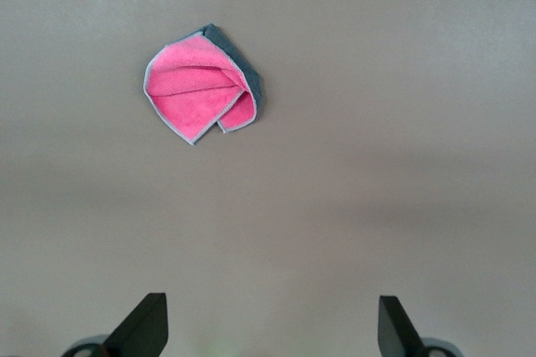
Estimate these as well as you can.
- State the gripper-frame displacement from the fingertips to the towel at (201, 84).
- 12.6 cm to the left, 14.3 cm up and 36.7 cm forward to reach the towel.
